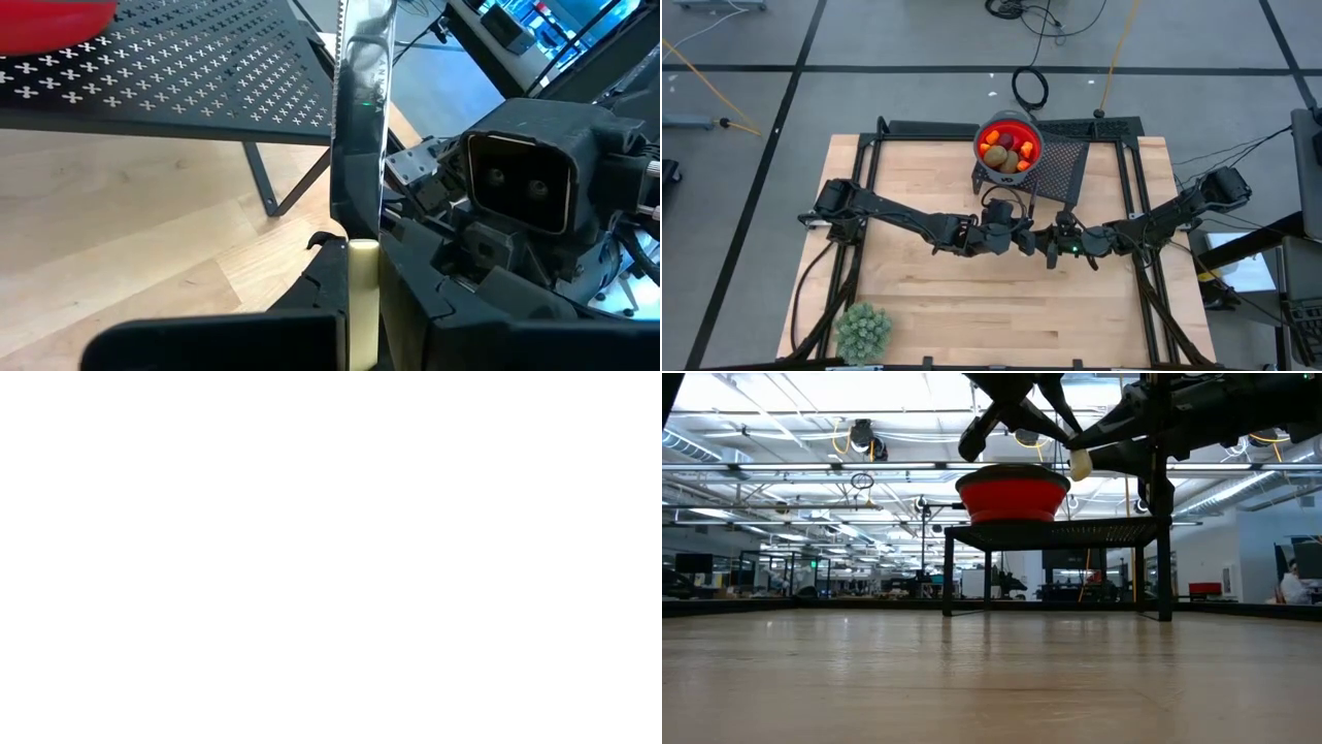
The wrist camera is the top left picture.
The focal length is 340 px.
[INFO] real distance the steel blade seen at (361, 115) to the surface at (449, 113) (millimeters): 3083
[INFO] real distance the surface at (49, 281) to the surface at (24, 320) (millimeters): 26
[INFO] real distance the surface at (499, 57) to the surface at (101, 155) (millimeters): 860
